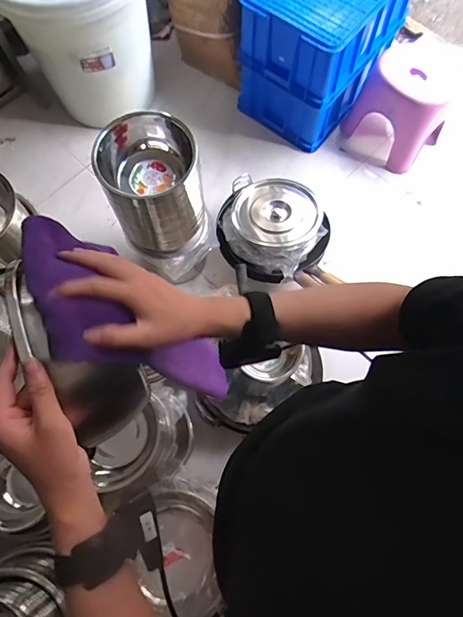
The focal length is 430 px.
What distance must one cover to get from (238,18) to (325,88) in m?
0.38

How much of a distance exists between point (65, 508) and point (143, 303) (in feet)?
0.63

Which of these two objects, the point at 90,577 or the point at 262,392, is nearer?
the point at 90,577

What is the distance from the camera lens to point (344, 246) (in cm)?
202.6

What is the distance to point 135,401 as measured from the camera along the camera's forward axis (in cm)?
50.6

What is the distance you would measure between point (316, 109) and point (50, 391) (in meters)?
1.55

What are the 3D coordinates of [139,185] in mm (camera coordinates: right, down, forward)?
(-246, -330, 1169)

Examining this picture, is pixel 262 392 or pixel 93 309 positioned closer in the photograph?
pixel 93 309

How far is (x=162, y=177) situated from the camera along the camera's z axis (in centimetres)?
117.9

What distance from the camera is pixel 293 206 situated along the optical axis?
58.76 inches

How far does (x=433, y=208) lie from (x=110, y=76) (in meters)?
1.36

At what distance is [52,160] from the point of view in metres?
1.81

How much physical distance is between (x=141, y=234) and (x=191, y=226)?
16.2 centimetres

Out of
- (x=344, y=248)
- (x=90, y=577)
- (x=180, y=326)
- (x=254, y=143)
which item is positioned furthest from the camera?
(x=344, y=248)

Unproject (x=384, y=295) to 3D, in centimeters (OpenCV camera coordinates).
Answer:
(16.6, -1.4, 46.9)

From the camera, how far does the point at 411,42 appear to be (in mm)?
1995

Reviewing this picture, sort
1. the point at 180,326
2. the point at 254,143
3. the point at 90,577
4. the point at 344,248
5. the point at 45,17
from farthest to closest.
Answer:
the point at 344,248, the point at 254,143, the point at 45,17, the point at 180,326, the point at 90,577

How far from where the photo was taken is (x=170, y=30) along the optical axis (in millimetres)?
1960

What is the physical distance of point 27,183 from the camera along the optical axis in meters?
1.88

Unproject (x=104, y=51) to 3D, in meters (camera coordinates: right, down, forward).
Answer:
(-0.428, -0.863, 1.461)

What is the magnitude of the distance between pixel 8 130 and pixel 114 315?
69.18 inches

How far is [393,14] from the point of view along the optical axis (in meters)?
1.63

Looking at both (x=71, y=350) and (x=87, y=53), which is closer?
(x=71, y=350)
